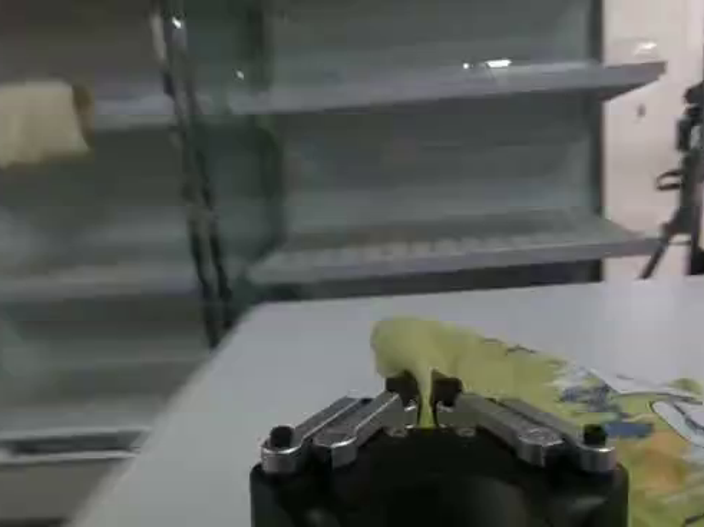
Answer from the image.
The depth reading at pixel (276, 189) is 1.379m.
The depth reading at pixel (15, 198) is 1.473m.
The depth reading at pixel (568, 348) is 0.410m.
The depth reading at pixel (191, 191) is 0.931m.
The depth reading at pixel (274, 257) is 1.183m.
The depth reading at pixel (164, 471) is 0.314m.
